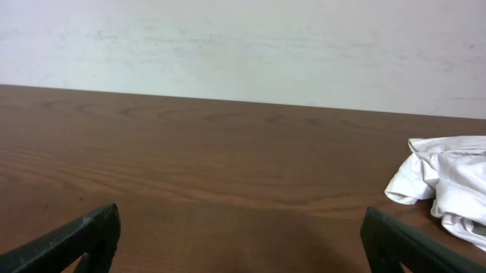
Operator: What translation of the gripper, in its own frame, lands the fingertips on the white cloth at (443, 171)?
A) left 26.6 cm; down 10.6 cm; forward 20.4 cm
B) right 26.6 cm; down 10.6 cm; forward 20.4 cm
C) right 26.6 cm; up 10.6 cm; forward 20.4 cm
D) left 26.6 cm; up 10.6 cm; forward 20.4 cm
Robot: B) right 26.6 cm; down 10.6 cm; forward 20.4 cm
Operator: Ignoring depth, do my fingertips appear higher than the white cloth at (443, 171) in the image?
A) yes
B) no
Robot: B) no
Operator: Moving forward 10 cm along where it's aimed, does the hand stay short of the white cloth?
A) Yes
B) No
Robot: A) Yes
